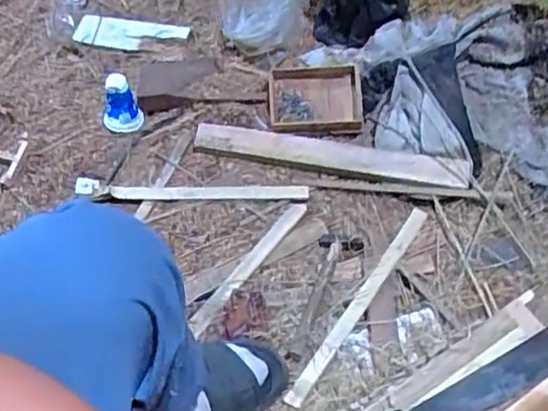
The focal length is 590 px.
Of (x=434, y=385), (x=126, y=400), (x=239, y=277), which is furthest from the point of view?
(x=239, y=277)

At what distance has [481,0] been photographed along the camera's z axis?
48.26 inches

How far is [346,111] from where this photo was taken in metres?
1.02

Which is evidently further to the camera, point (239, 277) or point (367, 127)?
point (367, 127)

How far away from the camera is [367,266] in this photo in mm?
916

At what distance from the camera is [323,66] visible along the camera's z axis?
1.07 m

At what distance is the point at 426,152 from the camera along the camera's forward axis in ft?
3.31

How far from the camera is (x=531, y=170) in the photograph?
3.325ft

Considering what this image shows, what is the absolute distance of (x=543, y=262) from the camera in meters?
0.93

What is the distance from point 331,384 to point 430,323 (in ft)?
0.57

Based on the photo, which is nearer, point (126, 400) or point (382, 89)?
point (126, 400)

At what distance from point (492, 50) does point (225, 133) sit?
49.4 cm

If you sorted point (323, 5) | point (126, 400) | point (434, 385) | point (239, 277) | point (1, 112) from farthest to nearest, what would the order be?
point (323, 5)
point (1, 112)
point (239, 277)
point (434, 385)
point (126, 400)

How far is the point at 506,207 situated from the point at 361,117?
0.923 ft

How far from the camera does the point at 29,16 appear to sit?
118.0 centimetres

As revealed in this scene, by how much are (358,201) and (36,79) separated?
0.63 m

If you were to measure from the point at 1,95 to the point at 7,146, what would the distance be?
0.363 ft

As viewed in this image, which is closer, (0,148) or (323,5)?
(0,148)

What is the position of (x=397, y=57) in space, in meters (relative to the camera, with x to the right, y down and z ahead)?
(0.212, -0.254, 1.038)

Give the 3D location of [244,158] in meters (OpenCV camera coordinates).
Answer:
(-0.051, -0.081, 1.030)

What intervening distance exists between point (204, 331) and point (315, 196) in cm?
29.5

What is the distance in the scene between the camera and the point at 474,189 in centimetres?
97.1

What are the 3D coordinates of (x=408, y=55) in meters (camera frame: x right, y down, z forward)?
(0.231, -0.257, 1.034)
